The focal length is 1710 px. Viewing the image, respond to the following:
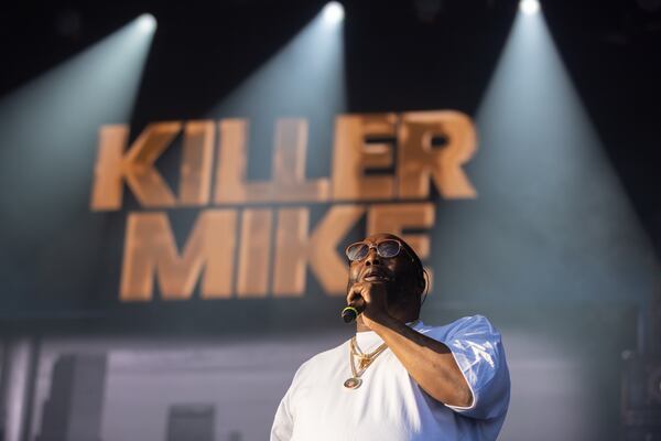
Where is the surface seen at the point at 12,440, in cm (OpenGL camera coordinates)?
(-163, -113, -876)

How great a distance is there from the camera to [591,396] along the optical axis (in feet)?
26.3

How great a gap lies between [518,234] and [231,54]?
7.16 ft

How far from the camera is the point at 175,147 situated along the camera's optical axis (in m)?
9.52

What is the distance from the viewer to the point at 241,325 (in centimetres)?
874

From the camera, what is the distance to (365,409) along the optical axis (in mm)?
3242

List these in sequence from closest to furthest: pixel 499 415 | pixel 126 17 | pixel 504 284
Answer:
pixel 499 415, pixel 504 284, pixel 126 17

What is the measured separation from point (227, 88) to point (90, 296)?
147cm

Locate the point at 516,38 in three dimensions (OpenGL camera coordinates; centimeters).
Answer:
(101, 99, -928)

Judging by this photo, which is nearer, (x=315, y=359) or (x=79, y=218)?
(x=315, y=359)

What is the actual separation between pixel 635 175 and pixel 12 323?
334cm

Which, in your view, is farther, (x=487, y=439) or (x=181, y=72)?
(x=181, y=72)

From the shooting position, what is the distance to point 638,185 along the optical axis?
8.52 meters

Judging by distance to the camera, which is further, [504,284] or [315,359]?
[504,284]

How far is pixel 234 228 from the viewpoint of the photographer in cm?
915

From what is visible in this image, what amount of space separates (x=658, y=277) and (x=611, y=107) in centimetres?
104

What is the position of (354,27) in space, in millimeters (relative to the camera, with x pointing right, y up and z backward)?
(132, 1078, -9530)

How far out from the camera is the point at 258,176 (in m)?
9.23

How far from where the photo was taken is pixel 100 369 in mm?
8775

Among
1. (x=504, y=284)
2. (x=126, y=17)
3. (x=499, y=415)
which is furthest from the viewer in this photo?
(x=126, y=17)

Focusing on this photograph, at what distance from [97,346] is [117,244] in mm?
645

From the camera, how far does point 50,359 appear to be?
8859 mm

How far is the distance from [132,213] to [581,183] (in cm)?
244
